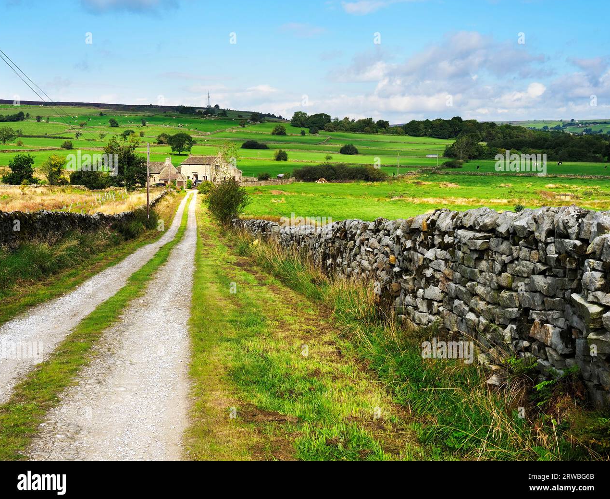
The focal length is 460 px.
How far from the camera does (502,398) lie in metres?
5.32

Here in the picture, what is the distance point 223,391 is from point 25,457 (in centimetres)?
244

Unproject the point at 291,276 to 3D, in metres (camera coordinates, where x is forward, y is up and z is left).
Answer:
(15.27, -0.89, 0.46)

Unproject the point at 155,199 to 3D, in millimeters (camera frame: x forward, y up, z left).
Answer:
(60704, 6607, 19508)

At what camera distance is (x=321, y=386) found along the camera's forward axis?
21.3 feet

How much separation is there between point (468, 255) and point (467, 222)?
1.76ft

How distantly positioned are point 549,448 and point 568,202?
4939 centimetres

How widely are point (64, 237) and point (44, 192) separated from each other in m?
44.2

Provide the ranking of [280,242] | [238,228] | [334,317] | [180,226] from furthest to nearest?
[180,226], [238,228], [280,242], [334,317]

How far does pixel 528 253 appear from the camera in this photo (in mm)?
5562

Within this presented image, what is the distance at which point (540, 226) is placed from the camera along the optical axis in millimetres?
5382

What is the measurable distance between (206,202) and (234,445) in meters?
40.6

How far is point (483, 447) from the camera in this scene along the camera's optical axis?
14.8 feet

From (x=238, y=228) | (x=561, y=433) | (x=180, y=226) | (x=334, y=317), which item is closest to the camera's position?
(x=561, y=433)

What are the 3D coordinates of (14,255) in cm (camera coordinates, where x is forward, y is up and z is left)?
(1516, -19, 950)

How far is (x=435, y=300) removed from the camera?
775cm

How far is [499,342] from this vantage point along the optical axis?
5924 millimetres

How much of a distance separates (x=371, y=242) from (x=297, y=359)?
14.1 feet

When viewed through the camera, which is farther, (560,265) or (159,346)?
(159,346)

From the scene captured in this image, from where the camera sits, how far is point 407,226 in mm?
9027

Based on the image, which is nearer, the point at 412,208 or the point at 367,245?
the point at 367,245

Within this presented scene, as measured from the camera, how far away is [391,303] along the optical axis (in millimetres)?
9297
